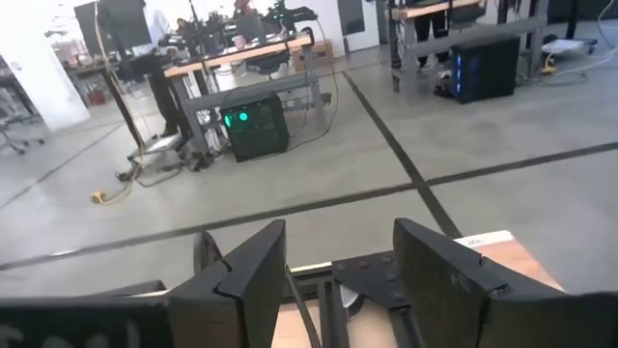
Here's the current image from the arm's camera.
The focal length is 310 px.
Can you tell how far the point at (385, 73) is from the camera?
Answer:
4.17 meters
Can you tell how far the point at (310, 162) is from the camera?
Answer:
2.40 meters
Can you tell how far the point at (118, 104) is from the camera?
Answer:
2.84 meters
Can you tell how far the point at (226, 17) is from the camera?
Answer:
2.89 meters
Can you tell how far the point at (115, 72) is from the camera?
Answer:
2.64 meters
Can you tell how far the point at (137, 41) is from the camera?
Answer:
2.63 meters
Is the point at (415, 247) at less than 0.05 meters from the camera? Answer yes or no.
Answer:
no
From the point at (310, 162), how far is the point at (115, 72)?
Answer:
1.84 meters
